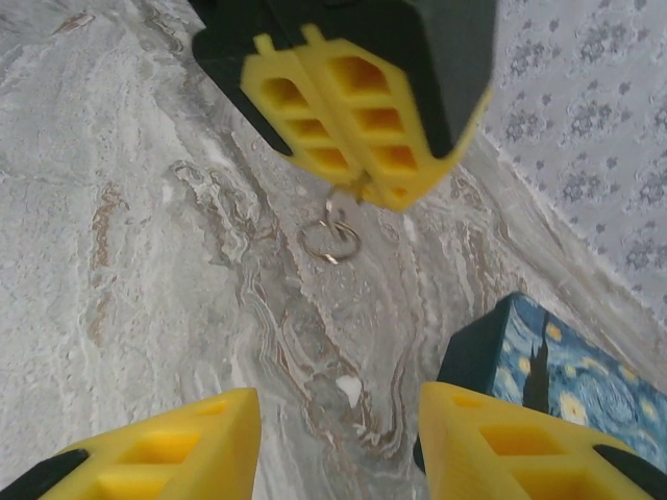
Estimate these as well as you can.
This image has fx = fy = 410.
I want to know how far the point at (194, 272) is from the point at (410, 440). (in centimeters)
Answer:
19.2 cm
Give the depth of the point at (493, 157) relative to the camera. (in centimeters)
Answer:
55.7 cm
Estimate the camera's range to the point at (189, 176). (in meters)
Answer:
0.331 m
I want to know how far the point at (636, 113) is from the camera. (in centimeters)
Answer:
47.1 cm
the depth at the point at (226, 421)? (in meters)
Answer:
0.073 m
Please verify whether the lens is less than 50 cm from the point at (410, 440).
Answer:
Yes
